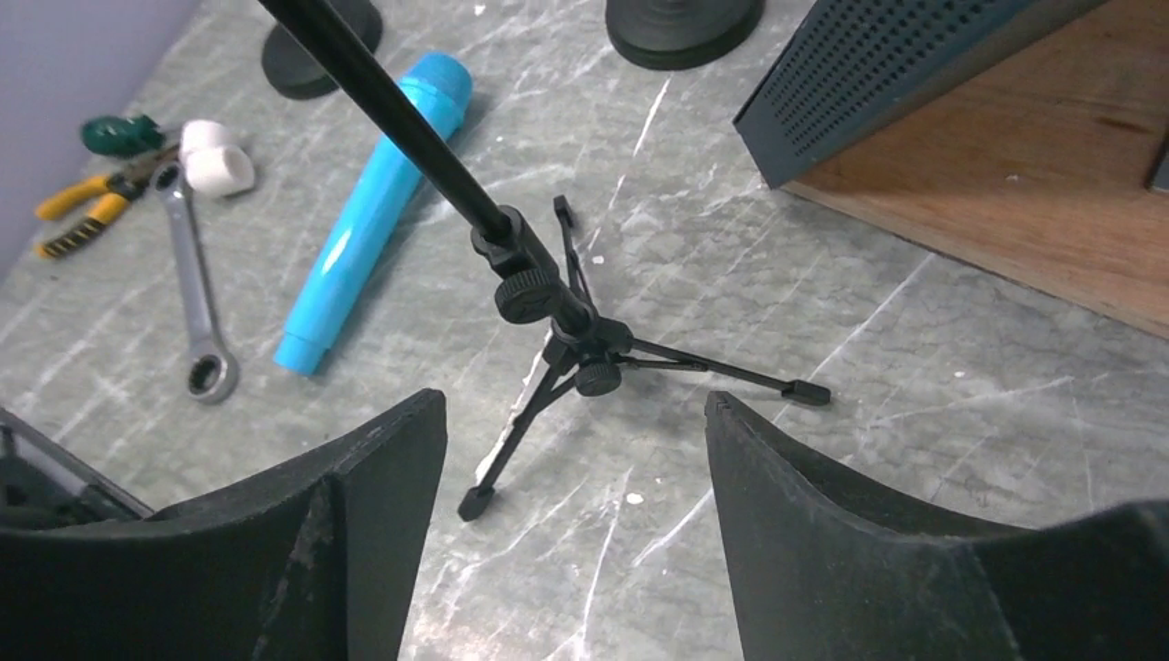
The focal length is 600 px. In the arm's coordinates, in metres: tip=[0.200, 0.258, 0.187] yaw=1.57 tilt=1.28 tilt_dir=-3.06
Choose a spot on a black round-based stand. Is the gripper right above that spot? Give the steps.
Black round-based stand: at (672, 35)
Where the gripper would land: (686, 493)
Error right in the picture ≈ 0.012 m (measured in the arm's xy plane; from this camera angle, the point appears left of the landing spot)
Error up in the picture ≈ 0.291 m
Picture right, in the arm's axes = (cos(yaw), sin(yaw)) = (cos(1.57), sin(1.57)) = (0.001, 1.000)
Picture up, in the arm's axes = (-sin(yaw), cos(yaw)) = (-1.000, 0.001)
Move = error right × picture right + error up × picture up = 0.012 × (0.001, 1.000) + 0.291 × (-1.000, 0.001) = (-0.291, 0.012) m
New position = tip + move = (0.200, 0.258) + (-0.291, 0.012) = (-0.091, 0.270) m
Distance to move = √((-0.291)² + 0.012²) = 0.291 m
Lined up (within 0.02 m)? 0.291 ≥ 0.02, so no
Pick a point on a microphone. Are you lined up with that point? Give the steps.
Microphone: at (436, 83)
Where the gripper would land: (686, 493)
Error right in the picture ≈ -0.143 m
Error up in the picture ≈ 0.264 m
Picture right, in the arm's axes = (cos(yaw), sin(yaw)) = (cos(1.57), sin(1.57)) = (0.001, 1.000)
Picture up, in the arm's axes = (-sin(yaw), cos(yaw)) = (-1.000, 0.001)
Move = error right × picture right + error up × picture up = -0.143 × (0.001, 1.000) + 0.264 × (-1.000, 0.001) = (-0.264, -0.143) m
New position = tip + move = (0.200, 0.258) + (-0.264, -0.143) = (-0.064, 0.115) m
Distance to move = √((-0.264)² + (-0.143)²) = 0.300 m
Lined up (within 0.02 m)? 0.300 ≥ 0.02, so no
